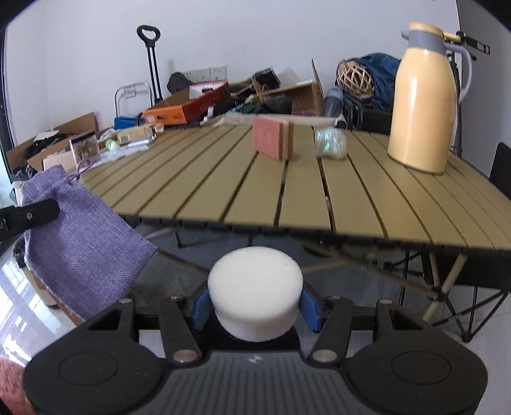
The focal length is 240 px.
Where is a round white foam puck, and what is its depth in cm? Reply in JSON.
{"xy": [254, 284], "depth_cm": 11.7}
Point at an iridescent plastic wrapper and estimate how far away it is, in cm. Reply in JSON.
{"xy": [329, 140], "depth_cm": 38.7}
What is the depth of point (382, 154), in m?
0.453
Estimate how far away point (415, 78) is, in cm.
29.7
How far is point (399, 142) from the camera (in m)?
0.394
